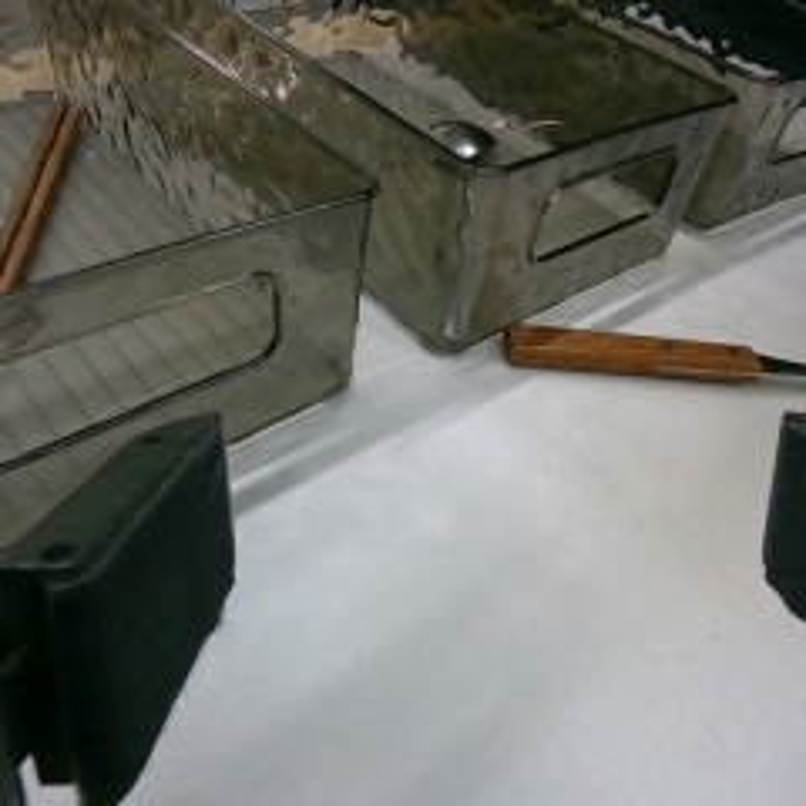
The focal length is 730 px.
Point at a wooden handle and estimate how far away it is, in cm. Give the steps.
Location: (549, 347)
Edges: (504, 344), (759, 364)
Span in the image = sqrt((759 - 504)^2 + (364 - 344)^2) = 256 px
Actual span ≈ 9.9 cm
Distance = focal length * actual span / span in the image = 730 * 9.9 / 256 = 28.2 cm
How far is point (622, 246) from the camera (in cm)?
30.9
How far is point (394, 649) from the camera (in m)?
0.186
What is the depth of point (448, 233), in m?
0.235
